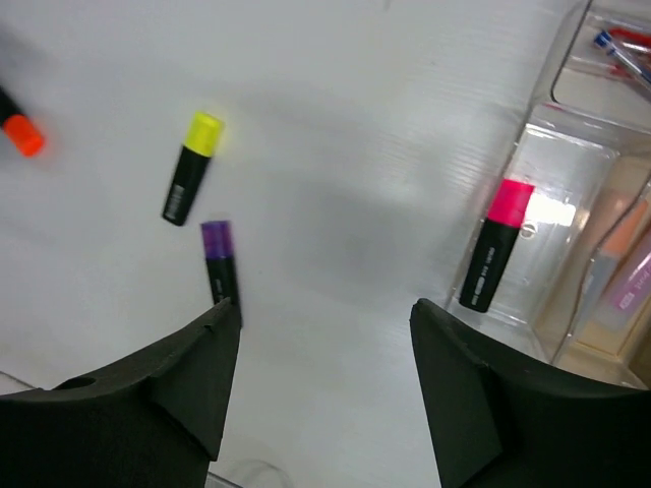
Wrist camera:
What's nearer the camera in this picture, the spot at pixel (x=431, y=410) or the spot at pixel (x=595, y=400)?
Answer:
spot at pixel (x=595, y=400)
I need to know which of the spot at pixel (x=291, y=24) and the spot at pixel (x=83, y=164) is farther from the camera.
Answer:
spot at pixel (x=83, y=164)
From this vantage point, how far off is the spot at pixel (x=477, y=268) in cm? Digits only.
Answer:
30.7
